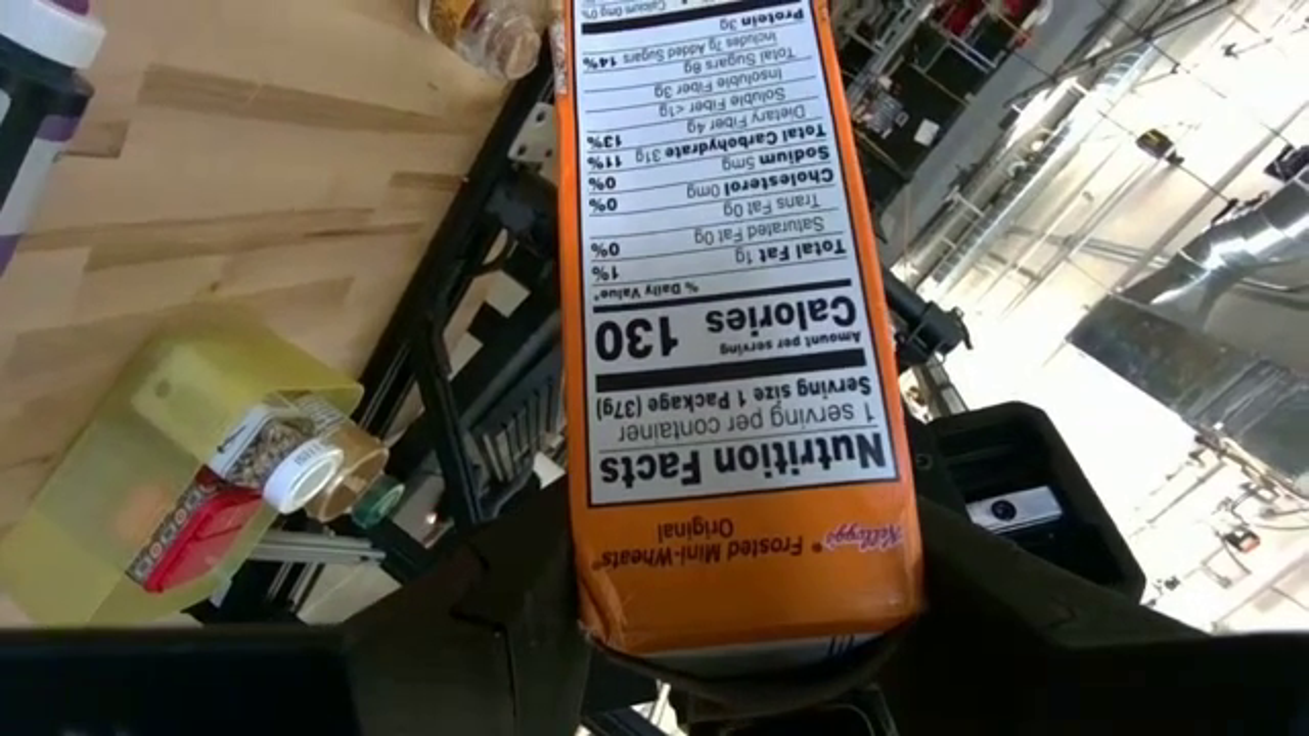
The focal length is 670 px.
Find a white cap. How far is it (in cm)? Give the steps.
Position in the image: (301, 477)
Edge pixels: (273, 505), (332, 446)
Size in pixels = √((332 − 273)² + (505 − 446)²) = 83 px
True size ≈ 4.3 cm
Depth = focal length × true size / size in pixels = 670 × 4.3 / 83 = 34.7 cm
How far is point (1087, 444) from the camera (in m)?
2.972
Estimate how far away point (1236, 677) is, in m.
0.040
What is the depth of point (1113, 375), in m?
3.049
